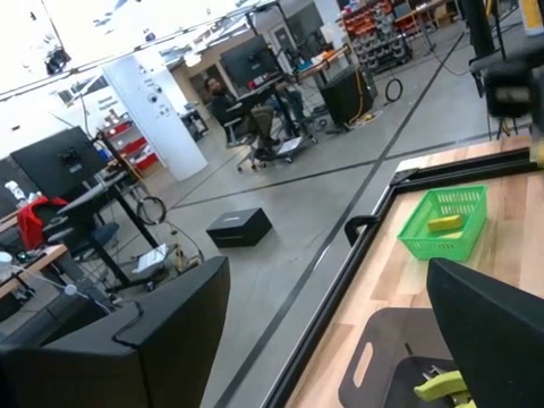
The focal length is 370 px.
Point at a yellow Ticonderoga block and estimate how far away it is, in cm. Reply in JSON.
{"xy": [449, 222], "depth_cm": 61.4}
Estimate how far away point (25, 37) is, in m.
4.07
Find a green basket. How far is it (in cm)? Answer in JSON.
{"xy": [457, 200], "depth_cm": 66.4}
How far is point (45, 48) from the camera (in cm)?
418.6
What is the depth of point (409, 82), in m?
4.61
